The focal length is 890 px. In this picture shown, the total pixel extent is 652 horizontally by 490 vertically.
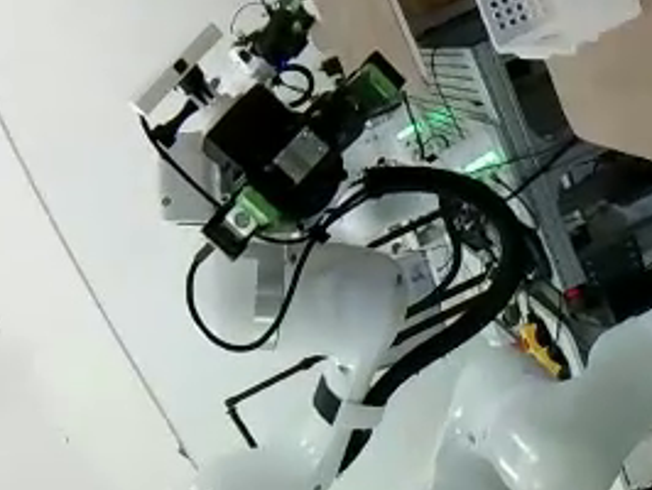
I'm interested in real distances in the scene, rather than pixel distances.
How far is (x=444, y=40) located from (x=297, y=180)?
1.576m

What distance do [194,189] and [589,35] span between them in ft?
1.096

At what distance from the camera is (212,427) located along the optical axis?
469.1 cm

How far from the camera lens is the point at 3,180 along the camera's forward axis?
4.195m

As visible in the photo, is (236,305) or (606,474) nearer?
(236,305)

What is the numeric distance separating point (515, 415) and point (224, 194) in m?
0.367

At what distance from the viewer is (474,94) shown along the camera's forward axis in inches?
76.65

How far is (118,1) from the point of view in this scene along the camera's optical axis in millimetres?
4102

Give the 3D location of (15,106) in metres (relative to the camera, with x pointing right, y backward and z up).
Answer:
(-1.505, -4.125, 0.697)

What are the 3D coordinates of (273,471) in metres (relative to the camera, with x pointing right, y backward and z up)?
(-0.050, -0.785, -0.203)

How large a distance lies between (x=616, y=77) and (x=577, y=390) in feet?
0.995

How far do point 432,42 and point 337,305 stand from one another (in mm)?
1462

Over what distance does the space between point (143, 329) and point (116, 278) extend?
0.306 m

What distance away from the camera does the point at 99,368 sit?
14.751 feet

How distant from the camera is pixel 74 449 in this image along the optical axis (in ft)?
14.990

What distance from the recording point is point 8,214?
423.1 centimetres

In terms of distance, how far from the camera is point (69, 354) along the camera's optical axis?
4447 millimetres

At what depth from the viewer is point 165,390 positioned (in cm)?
459.1

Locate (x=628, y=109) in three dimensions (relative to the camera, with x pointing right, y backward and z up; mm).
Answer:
(285, -812, 136)
